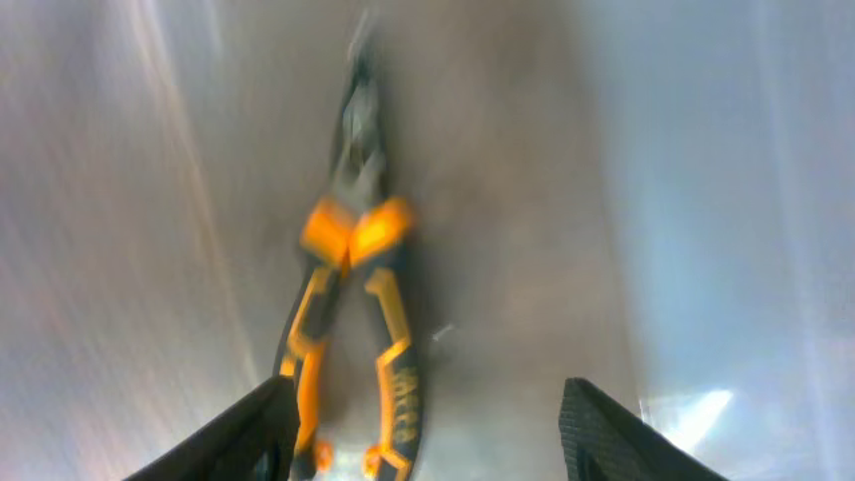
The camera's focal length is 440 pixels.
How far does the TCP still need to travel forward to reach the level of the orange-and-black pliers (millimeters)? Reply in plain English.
The orange-and-black pliers is 87 mm ahead.
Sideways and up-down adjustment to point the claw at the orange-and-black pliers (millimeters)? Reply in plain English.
Go 27 mm left and 3 mm up.
